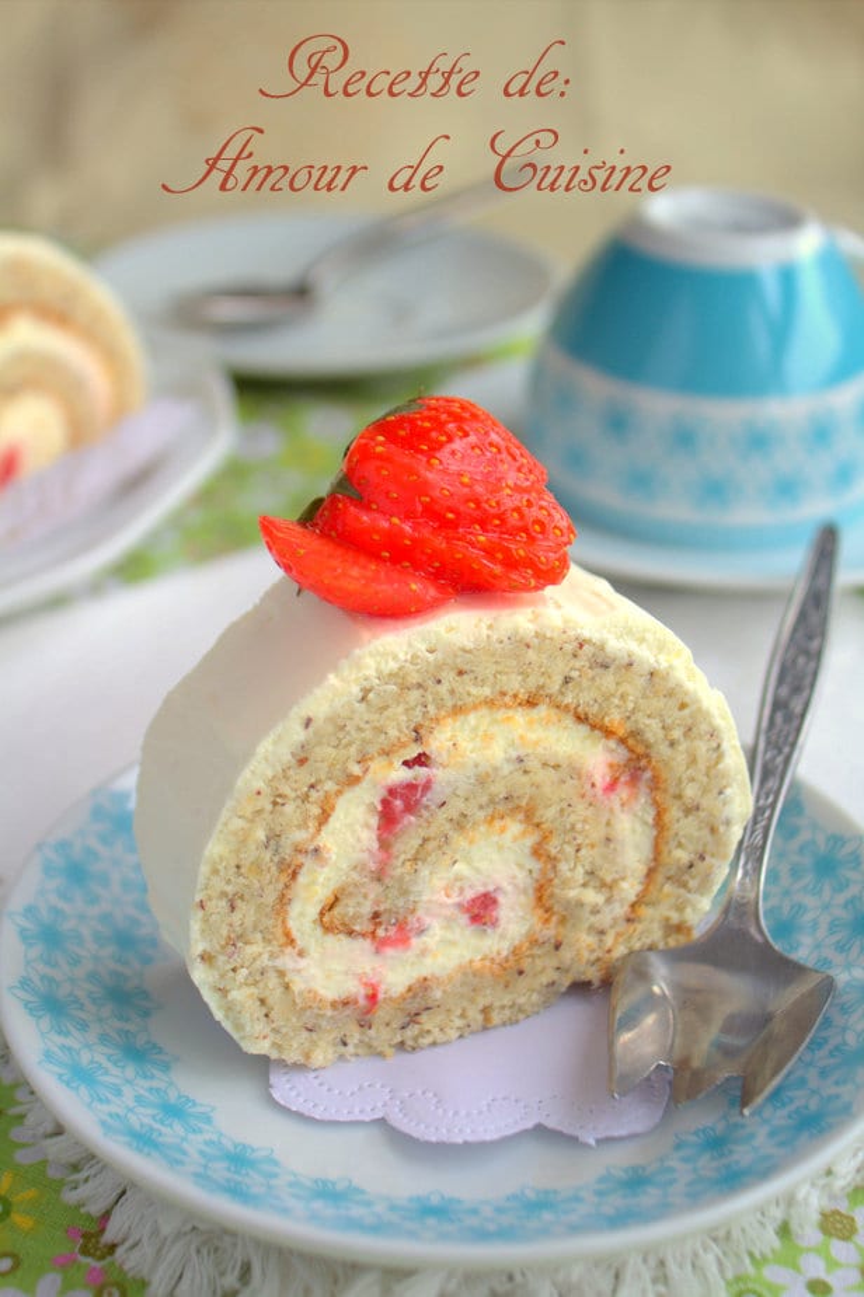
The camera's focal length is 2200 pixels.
**Determine the length of the white background plate at pixel (361, 310). Answer in centimetres. Return JSON.**
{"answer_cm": 12.7}

**Is the speckled hazelnut sponge cake at pixel (428, 762) small enough across to fit a 6 centimetres opening? Return JSON.**
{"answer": false}

**What's the span of the halved strawberry at pixel (427, 515) along its longest direction? Answer in centimetres. Return JSON.**
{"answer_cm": 4.2}

**The halved strawberry at pixel (427, 515) vs the white background plate at pixel (361, 310), which is nearer the lens? Return JSON.**
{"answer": "halved strawberry"}

